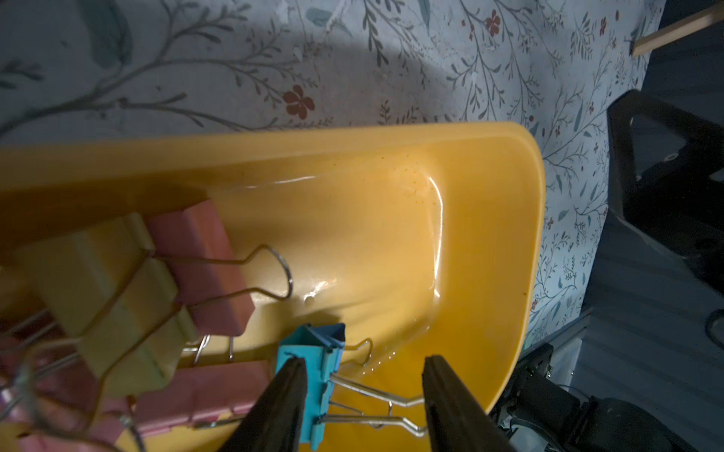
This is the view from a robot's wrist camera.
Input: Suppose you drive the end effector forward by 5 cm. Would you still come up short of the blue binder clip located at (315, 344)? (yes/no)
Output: No
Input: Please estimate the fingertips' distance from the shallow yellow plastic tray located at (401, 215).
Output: 9.6 cm
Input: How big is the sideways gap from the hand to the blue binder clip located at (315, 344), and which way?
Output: 2.3 cm left
